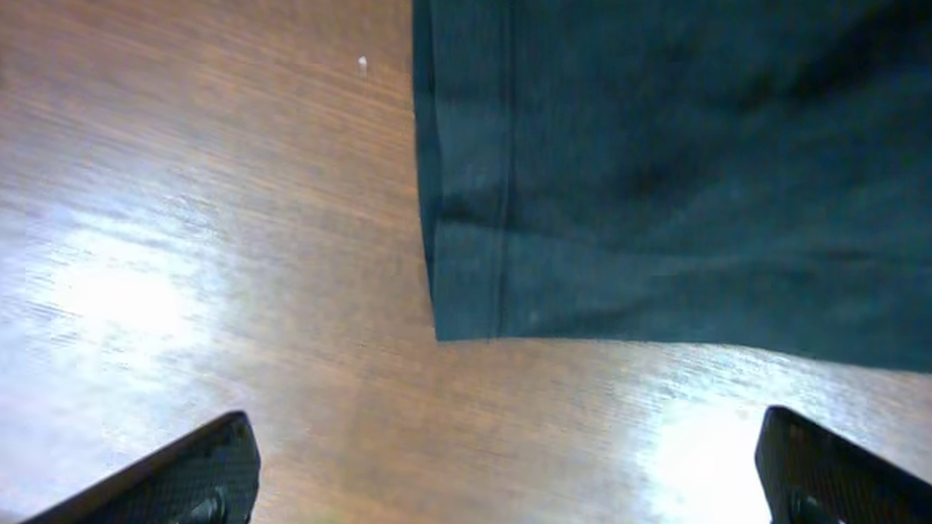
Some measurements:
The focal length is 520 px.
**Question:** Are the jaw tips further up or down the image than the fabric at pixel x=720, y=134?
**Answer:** Down

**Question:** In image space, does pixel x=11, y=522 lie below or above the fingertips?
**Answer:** Below

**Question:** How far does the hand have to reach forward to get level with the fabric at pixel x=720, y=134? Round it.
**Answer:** 9 cm

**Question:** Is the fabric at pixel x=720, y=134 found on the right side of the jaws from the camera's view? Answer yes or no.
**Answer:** Yes

